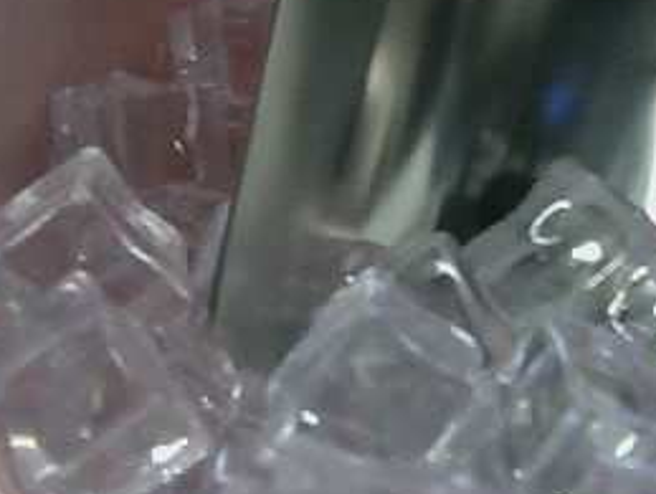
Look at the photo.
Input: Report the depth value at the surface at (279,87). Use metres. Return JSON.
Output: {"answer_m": 0.186}
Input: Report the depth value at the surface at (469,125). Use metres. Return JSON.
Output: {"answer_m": 0.191}
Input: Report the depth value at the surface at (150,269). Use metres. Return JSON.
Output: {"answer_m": 0.191}
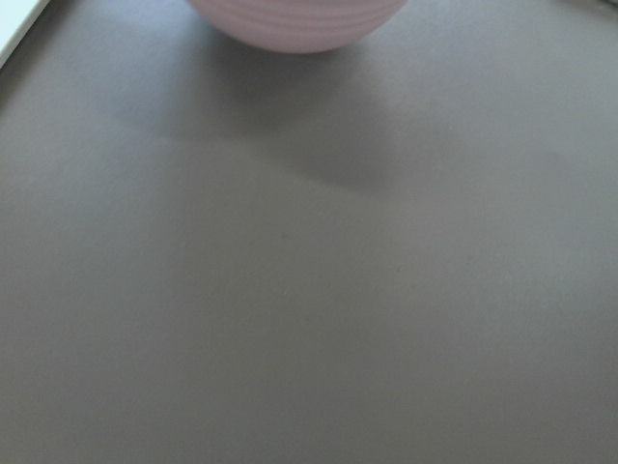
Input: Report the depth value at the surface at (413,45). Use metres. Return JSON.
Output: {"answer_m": 0.323}
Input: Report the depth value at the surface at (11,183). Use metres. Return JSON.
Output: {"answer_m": 0.233}
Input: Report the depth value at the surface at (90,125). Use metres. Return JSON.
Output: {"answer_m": 0.250}
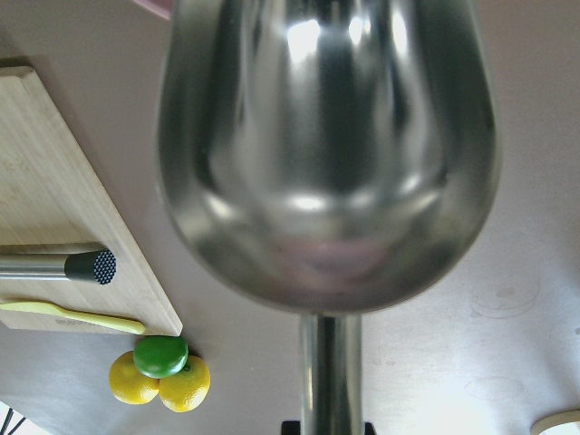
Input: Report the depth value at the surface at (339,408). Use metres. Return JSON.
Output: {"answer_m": 0.104}
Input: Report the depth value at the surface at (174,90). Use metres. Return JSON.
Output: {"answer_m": 0.118}
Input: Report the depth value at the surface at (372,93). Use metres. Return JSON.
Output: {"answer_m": 0.126}
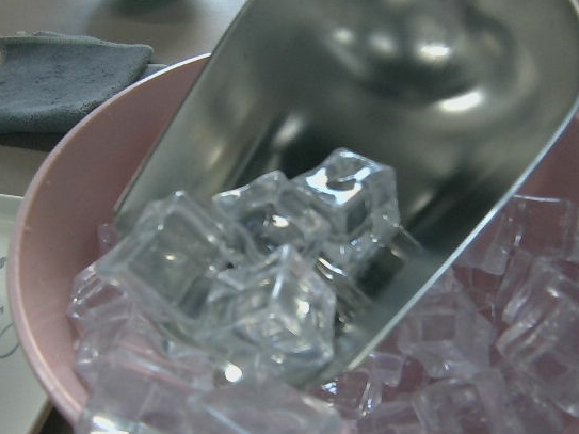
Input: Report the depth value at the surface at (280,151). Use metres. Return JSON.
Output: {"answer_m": 0.177}
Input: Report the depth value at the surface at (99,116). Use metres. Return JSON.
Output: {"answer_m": 0.208}
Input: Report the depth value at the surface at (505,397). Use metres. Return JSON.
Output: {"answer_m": 0.144}
